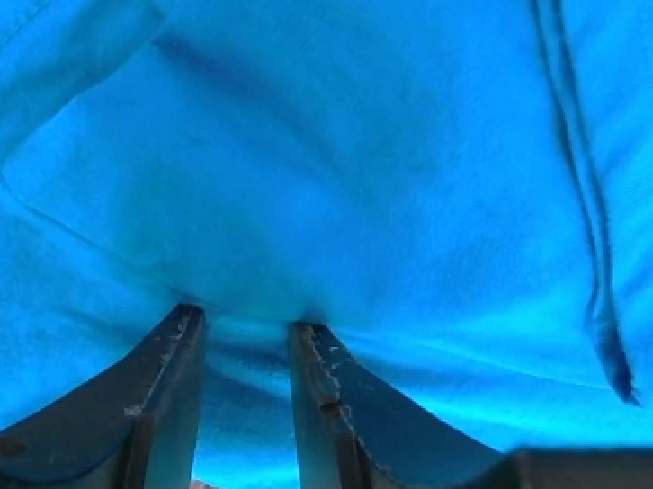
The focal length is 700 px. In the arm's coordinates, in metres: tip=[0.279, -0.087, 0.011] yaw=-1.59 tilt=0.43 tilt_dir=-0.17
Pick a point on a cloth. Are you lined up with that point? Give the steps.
Cloth: at (445, 83)
Where the gripper would land: (240, 329)
Error right in the image ≈ 0.035 m
Error up in the image ≈ 0.054 m
Image right, in the arm's axes = (cos(yaw), sin(yaw)) = (cos(-1.59), sin(-1.59)) = (-0.019, -1.000)
Image up, in the arm's axes = (-sin(yaw), cos(yaw)) = (1.000, -0.019)
Move = error right × image right + error up × image up = 0.035 × (-0.019, -1.000) + 0.054 × (1.000, -0.019) = (0.053, -0.036) m
New position = tip + move = (0.279, -0.087) + (0.053, -0.036) = (0.332, -0.123) m
Length of the move = √(0.053² + (-0.036)²) = 0.064 m
Lined up (within 0.02 m)? 0.064 ≥ 0.02, so no
